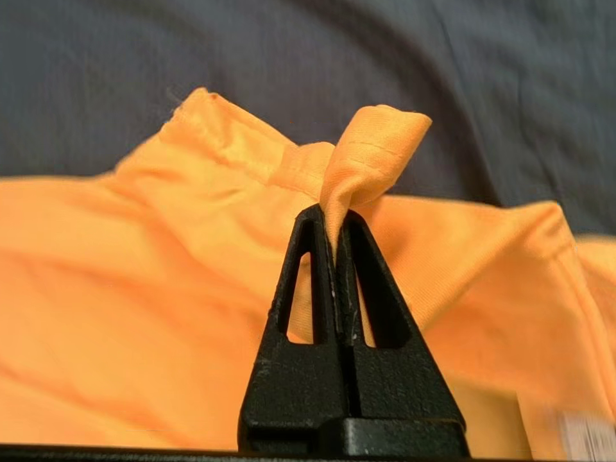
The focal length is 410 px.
Which one is deeper in the image, the point at column 334, row 52 or the point at column 152, row 111?

the point at column 152, row 111

Guess how far the point at column 71, row 309 is from the lens. (in m)

about 0.247 m

Find the depth of the point at column 22, row 173. (in m)

about 0.258 m

